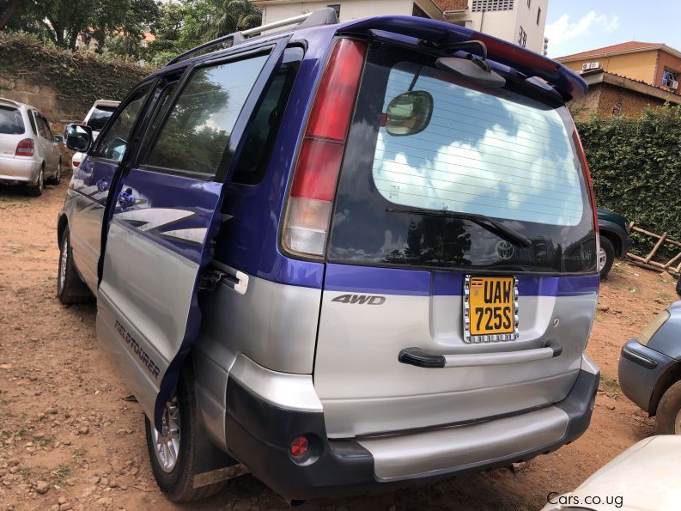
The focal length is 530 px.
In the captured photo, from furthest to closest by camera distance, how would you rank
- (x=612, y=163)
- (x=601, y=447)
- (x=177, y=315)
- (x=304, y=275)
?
(x=612, y=163) → (x=601, y=447) → (x=177, y=315) → (x=304, y=275)

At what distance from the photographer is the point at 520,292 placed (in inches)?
83.5

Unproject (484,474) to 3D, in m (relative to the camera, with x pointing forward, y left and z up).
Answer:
(2.97, -0.81, -1.23)

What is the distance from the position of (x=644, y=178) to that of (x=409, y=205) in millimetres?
10946

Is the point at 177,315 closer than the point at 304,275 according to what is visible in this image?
No

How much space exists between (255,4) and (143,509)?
2651cm

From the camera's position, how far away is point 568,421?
229cm

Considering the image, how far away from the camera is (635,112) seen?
17.3m

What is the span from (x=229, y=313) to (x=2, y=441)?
67.4 inches

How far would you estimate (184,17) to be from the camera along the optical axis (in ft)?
111

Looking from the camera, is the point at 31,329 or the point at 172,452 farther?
the point at 31,329

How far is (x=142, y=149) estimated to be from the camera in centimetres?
287

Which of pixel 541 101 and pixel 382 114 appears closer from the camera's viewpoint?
pixel 382 114

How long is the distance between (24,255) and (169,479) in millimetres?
5139

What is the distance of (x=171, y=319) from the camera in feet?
6.92

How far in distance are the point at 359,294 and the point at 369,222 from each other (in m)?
0.25

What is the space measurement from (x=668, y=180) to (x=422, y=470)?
36.1 feet

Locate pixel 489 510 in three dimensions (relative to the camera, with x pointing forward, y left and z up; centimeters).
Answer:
(263, -74, -127)

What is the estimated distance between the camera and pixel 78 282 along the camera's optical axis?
4432mm

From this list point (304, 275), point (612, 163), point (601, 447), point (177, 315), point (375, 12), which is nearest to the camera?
point (304, 275)

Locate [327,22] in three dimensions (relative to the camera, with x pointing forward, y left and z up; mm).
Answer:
(2005, 49, 885)

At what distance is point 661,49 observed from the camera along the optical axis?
95.5ft

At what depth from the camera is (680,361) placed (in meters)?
3.36
